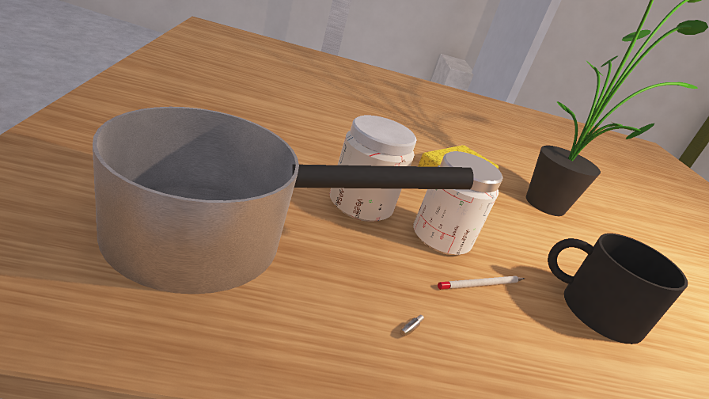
Check: the spot at (300, 330) nearer than 40 inches to camera?
A) No B) Yes
=> B
If I'm looking through this camera, how far away is the jar at (373, 150)?
A) 20.2 inches B) 33.9 inches
=> A
Which of the two, the pen at (478, 282) or the spot at (191, 202), is further from the camera?
A) the spot at (191, 202) B) the pen at (478, 282)
=> B
The plug at (411, 325) closer than 25 inches to the lens?
A) No B) Yes
=> B
Need depth of the spot at (226, 28) from the camera.
A) 210.3 inches B) 44.1 inches C) 124.9 inches D) 74.2 inches
=> B
